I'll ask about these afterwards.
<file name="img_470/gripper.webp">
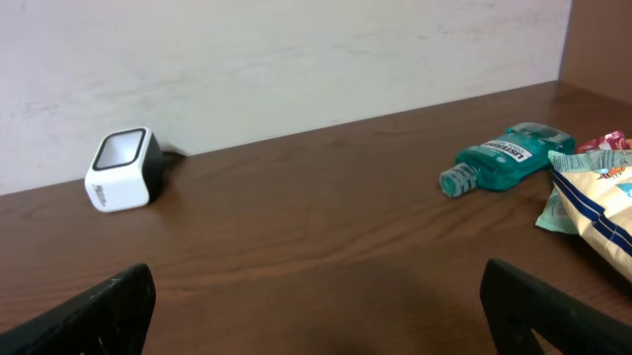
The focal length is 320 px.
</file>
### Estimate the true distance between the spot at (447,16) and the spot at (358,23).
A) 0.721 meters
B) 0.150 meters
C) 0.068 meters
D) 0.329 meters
B)

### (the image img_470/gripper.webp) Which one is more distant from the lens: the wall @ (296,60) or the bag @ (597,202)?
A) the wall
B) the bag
A)

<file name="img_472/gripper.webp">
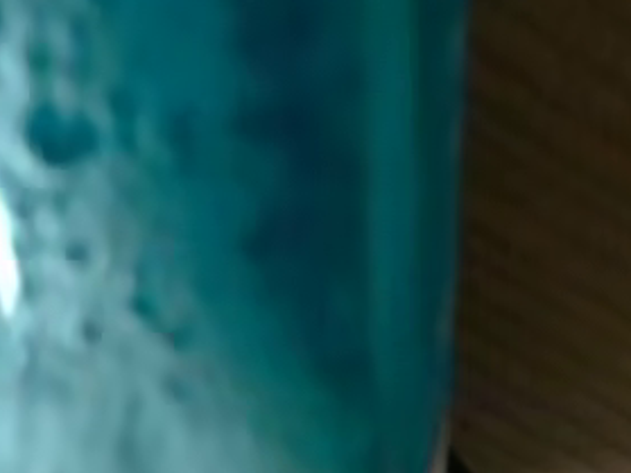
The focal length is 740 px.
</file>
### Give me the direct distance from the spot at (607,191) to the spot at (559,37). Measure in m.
0.018 meters

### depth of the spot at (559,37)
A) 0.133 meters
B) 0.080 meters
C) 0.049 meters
B)

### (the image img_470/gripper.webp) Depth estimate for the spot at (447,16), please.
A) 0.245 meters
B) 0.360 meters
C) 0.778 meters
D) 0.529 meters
D)

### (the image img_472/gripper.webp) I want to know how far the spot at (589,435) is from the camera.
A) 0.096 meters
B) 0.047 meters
A)

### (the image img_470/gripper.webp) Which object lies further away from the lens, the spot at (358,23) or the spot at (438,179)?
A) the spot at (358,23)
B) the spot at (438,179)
A)

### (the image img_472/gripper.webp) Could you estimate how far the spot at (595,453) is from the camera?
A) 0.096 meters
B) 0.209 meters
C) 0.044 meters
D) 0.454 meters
A)

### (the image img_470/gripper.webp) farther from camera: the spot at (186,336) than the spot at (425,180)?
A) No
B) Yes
A)

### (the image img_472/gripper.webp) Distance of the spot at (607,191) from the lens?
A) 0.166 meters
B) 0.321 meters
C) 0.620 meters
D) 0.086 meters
D)

